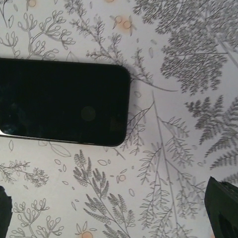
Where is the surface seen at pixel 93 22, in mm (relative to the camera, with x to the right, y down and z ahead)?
(-23, -86, 190)

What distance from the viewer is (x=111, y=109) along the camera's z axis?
18.6cm

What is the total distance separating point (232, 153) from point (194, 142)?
0.04m

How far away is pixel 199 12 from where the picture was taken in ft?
0.62

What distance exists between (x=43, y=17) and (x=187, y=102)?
151 mm

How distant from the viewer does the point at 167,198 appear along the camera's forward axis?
0.20m

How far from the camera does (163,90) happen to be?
19.4 centimetres

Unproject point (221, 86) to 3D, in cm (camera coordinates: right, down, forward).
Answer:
(9.1, -2.9, 19.4)

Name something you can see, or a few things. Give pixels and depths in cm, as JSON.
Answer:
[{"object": "bare black phone", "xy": [48, 102], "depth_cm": 18.6}]

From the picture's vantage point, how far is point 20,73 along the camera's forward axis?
185 mm

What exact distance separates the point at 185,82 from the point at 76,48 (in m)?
0.10

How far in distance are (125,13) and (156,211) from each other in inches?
7.19

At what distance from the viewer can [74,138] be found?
187mm

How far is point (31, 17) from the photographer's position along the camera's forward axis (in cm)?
19.0

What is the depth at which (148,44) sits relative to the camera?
7.55 inches
